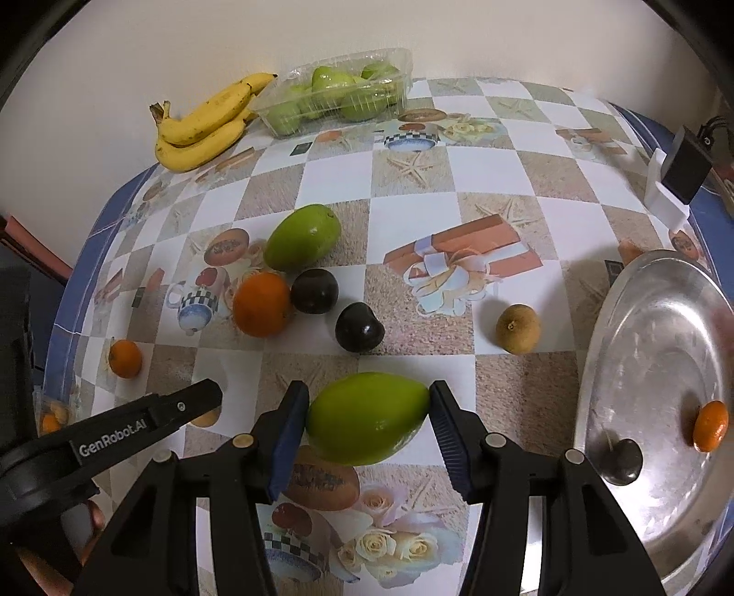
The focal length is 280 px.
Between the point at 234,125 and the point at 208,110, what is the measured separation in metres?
0.052

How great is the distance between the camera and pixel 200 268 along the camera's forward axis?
8.82 inches

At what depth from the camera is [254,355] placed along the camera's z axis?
0.178 metres

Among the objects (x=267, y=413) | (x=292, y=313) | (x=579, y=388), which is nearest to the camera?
(x=267, y=413)

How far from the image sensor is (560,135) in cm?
19.5

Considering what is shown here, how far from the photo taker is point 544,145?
0.634 feet

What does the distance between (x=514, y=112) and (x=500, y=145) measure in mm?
83

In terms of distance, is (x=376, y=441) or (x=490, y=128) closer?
(x=376, y=441)

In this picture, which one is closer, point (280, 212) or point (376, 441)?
point (376, 441)

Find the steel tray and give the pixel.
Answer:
[652, 367]

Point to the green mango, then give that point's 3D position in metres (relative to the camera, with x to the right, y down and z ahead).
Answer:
(366, 417), at (0.000, 0.038, 0.099)

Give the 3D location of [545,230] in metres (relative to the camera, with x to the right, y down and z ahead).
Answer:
(0.127, -0.060, 0.163)

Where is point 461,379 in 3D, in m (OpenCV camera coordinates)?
(0.052, 0.035, 0.144)

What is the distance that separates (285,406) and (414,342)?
0.086 meters

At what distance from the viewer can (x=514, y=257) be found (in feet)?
0.531

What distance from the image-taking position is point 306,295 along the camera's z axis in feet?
0.531

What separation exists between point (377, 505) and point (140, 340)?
0.260 m

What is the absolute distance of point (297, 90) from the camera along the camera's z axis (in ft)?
0.892

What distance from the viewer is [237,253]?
21.8 cm
